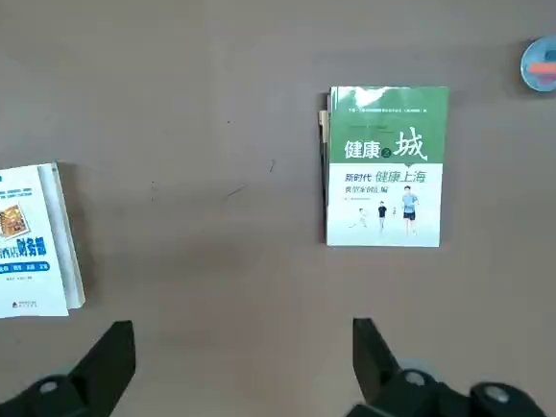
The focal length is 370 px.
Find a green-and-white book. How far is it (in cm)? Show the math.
Location: (384, 164)
Opposite edges: (382, 246), (384, 86)
Span in pixels = √((384 - 382)² + (246 - 86)²) = 160 px
True span ≈ 23.8 cm
Depth = focal length · true span / span in pixels = 370 · 23.8 / 160 = 55.0 cm
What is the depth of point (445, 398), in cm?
9.3
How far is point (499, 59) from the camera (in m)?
0.573
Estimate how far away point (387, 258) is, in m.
0.613
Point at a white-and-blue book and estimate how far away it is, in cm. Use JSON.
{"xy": [22, 241], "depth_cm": 57.2}
